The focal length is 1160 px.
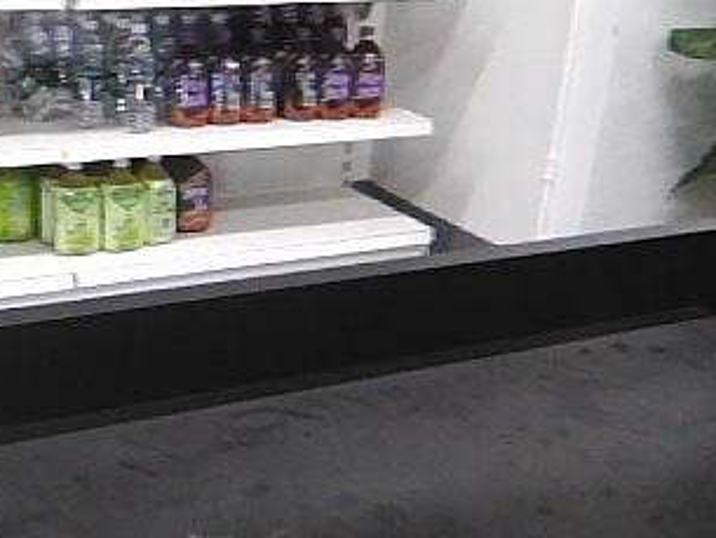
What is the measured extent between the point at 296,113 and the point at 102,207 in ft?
1.660

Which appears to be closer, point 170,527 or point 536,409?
point 170,527

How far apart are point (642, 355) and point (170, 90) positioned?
175.2 cm

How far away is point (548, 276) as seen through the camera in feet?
2.982

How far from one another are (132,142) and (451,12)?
3.049 ft

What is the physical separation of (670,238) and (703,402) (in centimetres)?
17.7

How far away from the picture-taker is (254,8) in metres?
2.625

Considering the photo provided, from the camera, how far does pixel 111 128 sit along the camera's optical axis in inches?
96.91

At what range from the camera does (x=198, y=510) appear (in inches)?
24.82

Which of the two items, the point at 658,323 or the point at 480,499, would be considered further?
the point at 658,323

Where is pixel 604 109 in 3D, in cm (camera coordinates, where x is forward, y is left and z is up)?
(256.9, -51.8, 33.8)

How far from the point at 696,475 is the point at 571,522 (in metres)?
0.111

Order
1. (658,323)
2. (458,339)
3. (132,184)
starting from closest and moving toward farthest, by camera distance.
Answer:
(458,339) → (658,323) → (132,184)

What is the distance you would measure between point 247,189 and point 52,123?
62.0cm

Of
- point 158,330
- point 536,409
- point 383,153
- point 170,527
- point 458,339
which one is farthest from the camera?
point 383,153

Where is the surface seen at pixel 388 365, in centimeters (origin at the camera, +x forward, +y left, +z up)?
(83.5, -2.1, -6.9)

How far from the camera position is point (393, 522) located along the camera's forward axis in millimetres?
643

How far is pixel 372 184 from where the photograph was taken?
3228mm

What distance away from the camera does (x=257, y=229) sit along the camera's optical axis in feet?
8.905

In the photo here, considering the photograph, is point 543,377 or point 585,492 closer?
point 585,492

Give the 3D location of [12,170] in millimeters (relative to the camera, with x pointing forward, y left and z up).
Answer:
(2407, 728, 210)

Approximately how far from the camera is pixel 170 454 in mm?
687

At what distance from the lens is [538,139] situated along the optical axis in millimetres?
2704
